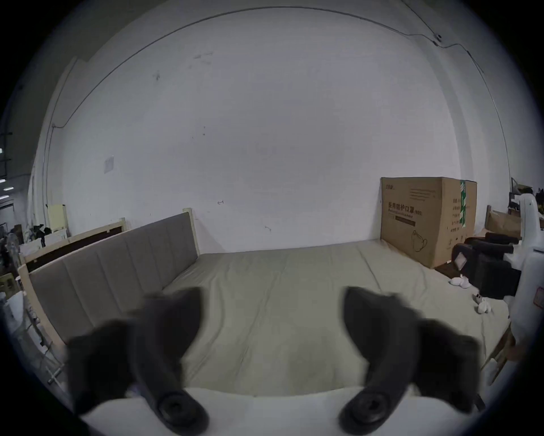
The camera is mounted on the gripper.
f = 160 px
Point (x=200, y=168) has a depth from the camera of 43.4in.
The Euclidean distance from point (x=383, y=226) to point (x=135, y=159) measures 89.6in.
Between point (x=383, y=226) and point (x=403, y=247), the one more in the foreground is point (x=403, y=247).
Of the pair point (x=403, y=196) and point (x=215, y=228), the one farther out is point (x=215, y=228).
